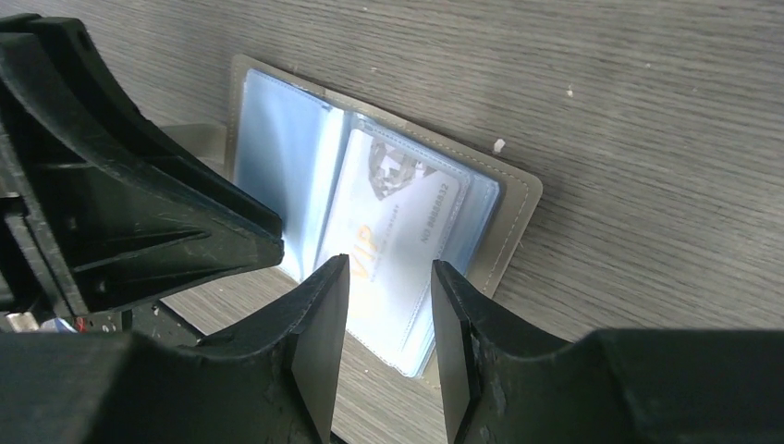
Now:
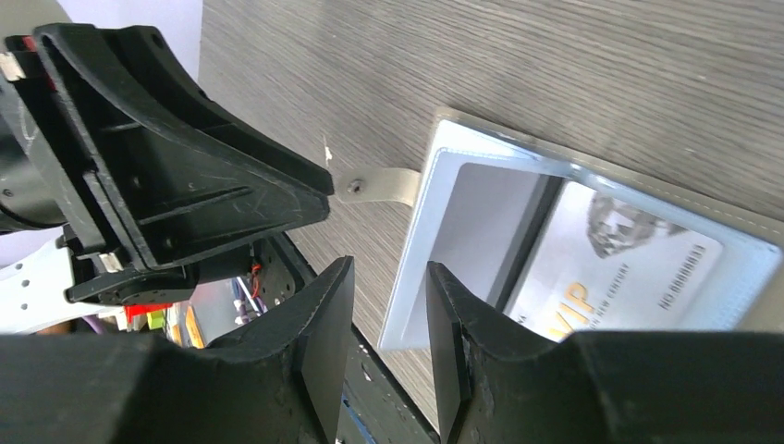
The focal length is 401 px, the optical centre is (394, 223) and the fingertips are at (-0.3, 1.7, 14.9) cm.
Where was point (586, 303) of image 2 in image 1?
[371, 243]
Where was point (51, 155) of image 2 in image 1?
out of view
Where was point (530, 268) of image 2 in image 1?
[331, 221]
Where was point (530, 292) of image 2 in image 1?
[334, 238]
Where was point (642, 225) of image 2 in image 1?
[406, 167]
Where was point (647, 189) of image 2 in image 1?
[409, 133]
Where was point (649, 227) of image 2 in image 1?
[411, 169]
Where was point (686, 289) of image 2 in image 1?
[437, 224]
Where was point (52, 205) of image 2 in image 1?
out of view
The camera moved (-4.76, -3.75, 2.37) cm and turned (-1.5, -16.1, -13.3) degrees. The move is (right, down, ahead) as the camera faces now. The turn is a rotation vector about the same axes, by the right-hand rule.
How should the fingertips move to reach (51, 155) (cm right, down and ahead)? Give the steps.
Same point in image 1: out of view, so can't triangulate
Estimated depth: about 15.2 cm
Right of the camera: about -13.2 cm
Down from the camera: about -2.6 cm
Offset = (right, down, depth) - fingertips = (-13.2, -2.6, 15.2) - (-0.3, 1.7, 14.9) = (-12.9, -4.3, 0.3) cm
Would the fingertips close on that exact spot? no
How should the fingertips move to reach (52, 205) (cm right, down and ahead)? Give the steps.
Same point in image 1: out of view, so can't triangulate
Estimated depth: about 17.5 cm
Right of the camera: about -15.1 cm
Down from the camera: about -0.8 cm
Offset = (right, down, depth) - fingertips = (-15.1, -0.8, 17.5) - (-0.3, 1.7, 14.9) = (-14.8, -2.5, 2.6) cm
Would the fingertips close on that exact spot? no
